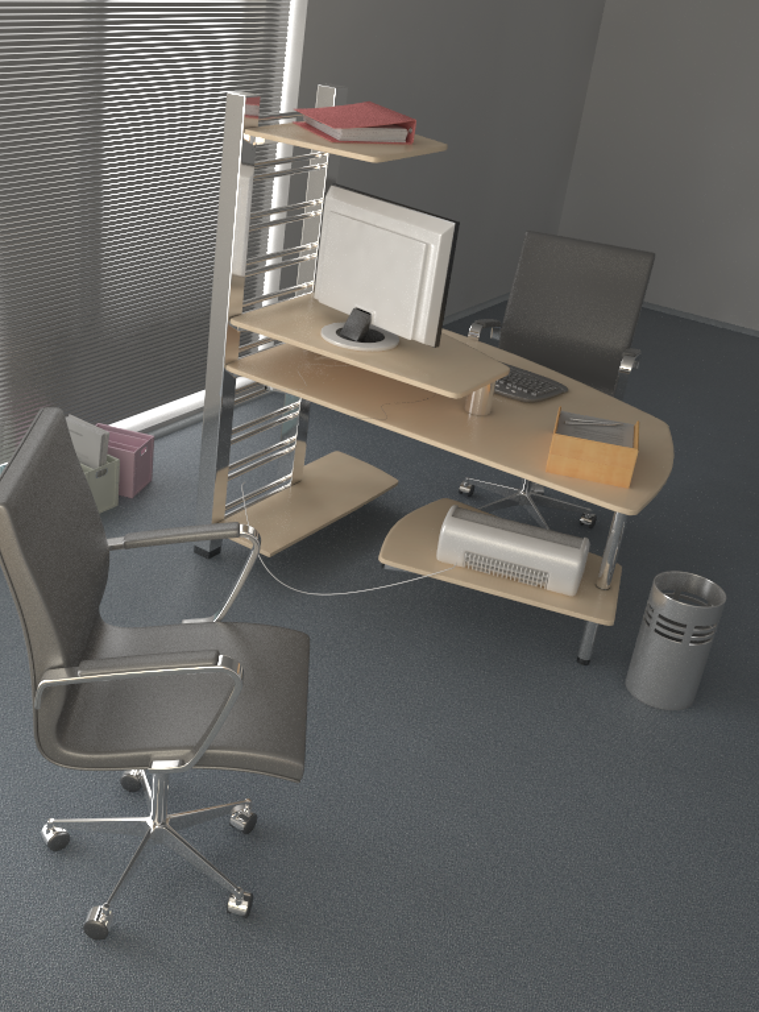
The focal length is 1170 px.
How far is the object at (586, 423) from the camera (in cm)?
338.1
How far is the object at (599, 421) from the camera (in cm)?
339.9
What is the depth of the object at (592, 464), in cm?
333.2
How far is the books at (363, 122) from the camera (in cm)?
352.3
